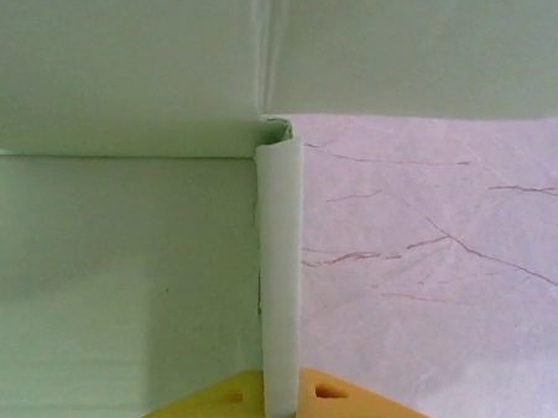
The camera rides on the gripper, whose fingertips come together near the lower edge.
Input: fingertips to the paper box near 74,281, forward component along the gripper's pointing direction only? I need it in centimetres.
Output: 2.4cm along the approach axis.
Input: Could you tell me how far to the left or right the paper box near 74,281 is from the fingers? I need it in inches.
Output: For the paper box near 74,281: 1.8in to the left.
